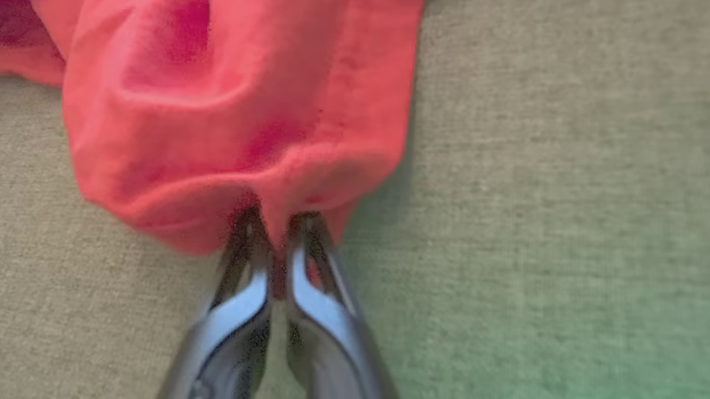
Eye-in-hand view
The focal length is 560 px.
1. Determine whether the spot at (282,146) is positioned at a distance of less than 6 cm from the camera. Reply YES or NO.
NO
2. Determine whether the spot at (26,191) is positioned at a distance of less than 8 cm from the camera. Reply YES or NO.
NO
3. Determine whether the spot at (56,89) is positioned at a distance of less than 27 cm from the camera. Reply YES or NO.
YES
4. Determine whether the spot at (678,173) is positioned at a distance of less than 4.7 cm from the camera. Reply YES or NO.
NO
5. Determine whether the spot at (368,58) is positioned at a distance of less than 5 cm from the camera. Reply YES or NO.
NO
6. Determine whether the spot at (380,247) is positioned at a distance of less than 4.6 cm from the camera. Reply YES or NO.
NO
